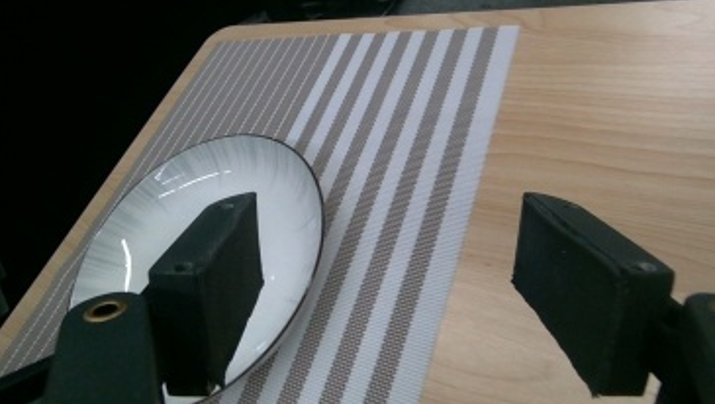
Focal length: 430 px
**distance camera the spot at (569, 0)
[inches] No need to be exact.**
Roughly 46 inches

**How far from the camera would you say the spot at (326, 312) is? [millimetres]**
Roughly 240 millimetres

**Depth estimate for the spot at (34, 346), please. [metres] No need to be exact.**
Roughly 0.30 metres

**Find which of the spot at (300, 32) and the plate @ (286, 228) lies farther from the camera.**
The spot at (300, 32)

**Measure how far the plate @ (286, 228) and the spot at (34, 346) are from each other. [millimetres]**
Roughly 208 millimetres

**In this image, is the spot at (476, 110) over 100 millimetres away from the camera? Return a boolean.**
True

